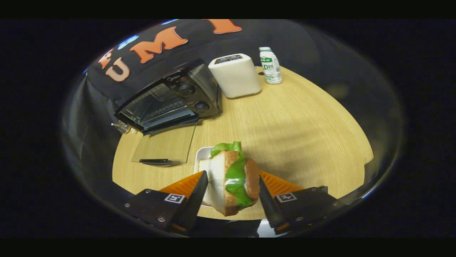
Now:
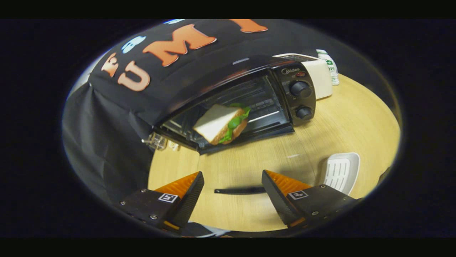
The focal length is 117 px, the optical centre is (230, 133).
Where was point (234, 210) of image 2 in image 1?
[153, 177]
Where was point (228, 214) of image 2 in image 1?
[150, 180]
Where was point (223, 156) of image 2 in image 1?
[157, 138]
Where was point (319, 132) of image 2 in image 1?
[221, 125]
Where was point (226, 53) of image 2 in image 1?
[189, 54]
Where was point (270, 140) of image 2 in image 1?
[185, 128]
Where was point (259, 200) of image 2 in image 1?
[166, 170]
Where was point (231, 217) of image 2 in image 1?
[151, 183]
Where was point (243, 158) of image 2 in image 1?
[166, 140]
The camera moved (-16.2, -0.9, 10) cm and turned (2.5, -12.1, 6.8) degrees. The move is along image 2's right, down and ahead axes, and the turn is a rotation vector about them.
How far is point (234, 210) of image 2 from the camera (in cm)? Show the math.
Match in image 1: (153, 177)
Lens distortion: too large to triangulate
Depth by eye ≈ 20.8 cm
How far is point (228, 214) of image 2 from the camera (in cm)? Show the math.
Match in image 1: (150, 180)
Lens distortion: too large to triangulate
Depth by eye ≈ 20.7 cm
